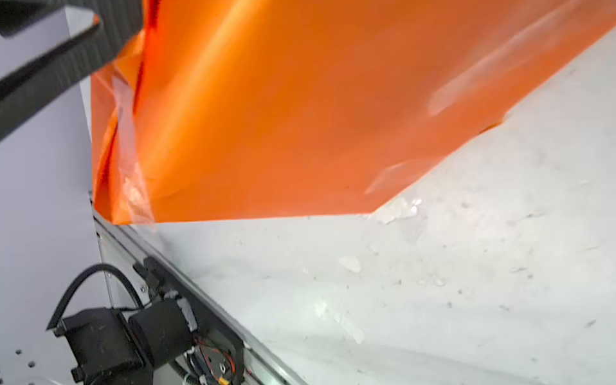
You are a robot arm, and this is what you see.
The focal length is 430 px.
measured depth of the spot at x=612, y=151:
17.8 centimeters
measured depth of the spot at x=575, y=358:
20.8 centimeters
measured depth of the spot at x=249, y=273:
37.5 centimeters
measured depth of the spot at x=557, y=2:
13.4 centimeters
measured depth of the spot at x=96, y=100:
14.3 centimeters
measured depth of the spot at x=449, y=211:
22.8 centimeters
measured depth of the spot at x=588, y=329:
20.1 centimeters
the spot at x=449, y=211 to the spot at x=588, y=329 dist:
6.8 centimeters
